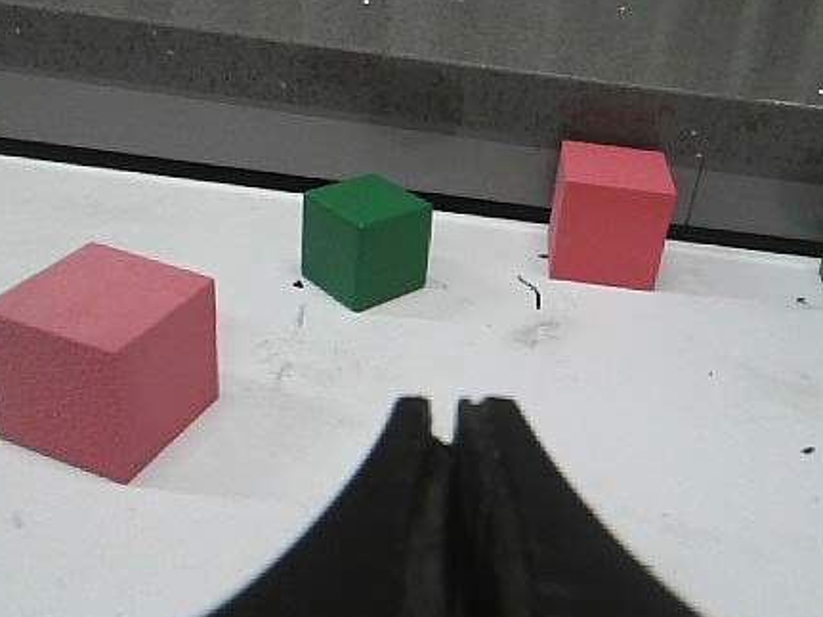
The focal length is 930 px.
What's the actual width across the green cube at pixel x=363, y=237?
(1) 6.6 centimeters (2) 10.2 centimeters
1
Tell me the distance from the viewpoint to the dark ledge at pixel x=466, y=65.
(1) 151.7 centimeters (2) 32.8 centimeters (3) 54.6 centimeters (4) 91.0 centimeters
3
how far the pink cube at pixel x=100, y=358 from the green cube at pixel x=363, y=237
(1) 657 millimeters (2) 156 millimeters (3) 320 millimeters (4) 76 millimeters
2
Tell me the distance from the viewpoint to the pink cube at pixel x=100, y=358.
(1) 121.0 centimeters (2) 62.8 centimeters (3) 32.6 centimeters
3
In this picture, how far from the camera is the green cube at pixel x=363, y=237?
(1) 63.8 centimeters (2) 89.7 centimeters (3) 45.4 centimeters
3
